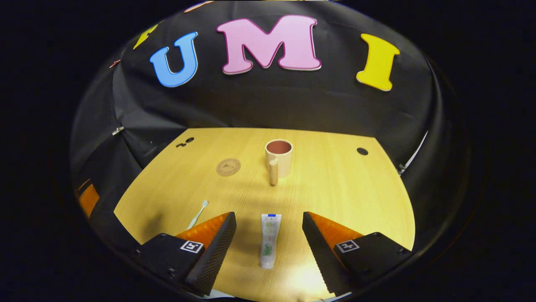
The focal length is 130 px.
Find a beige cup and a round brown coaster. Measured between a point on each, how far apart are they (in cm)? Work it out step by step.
Beige cup: pixel (278, 159), depth ~ 35.4 cm
Round brown coaster: pixel (228, 167), depth ~ 45.5 cm
Offset across the image ~ 17.2 cm
Depth offset = 45.5 - 35.4 = 10.1 cm
Total distance = sqrt(offset across the image**2 + depth offset**2) = sqrt(17.2**2 + 10.1**2) = 19.9 cm
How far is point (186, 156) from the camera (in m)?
0.528
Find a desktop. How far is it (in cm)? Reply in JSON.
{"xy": [335, 185], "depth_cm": 35.6}
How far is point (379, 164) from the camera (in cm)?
40.2
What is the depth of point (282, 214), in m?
0.298
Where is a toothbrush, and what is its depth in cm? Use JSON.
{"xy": [196, 217], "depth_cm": 28.1}
